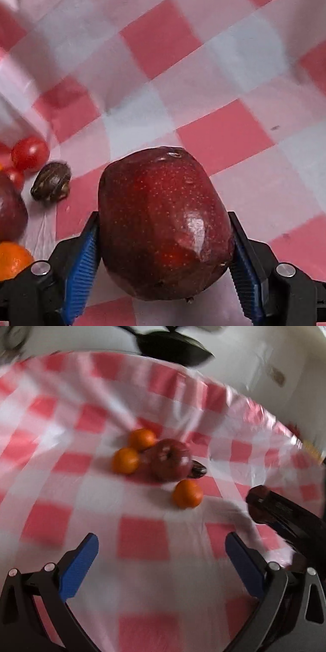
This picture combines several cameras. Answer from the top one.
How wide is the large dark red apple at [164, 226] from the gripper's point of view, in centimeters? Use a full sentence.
From the image, the width of the large dark red apple at [164, 226] is estimated at 4.7 cm.
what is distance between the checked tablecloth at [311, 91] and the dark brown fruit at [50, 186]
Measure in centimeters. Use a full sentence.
A string stretched from the checked tablecloth at [311, 91] to the dark brown fruit at [50, 186] would measure 20.8 cm.
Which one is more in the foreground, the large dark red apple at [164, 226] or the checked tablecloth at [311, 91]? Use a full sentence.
Checking the large dark red apple at [164, 226] against the checked tablecloth at [311, 91], the one with less depth is the large dark red apple.
